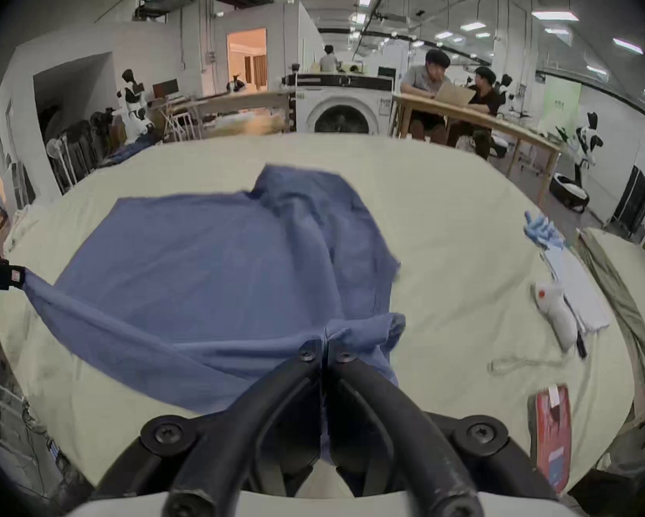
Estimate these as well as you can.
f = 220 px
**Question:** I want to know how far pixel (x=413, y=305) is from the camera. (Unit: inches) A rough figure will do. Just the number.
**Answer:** 10

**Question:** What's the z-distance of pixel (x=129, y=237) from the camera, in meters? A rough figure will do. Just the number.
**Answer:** 0.33

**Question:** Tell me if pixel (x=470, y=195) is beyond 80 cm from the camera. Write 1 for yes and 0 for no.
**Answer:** 0

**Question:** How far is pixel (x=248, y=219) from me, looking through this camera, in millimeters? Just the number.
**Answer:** 360

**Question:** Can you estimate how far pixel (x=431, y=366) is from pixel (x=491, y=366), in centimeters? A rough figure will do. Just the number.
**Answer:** 8

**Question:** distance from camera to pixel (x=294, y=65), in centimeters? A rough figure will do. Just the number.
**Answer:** 193

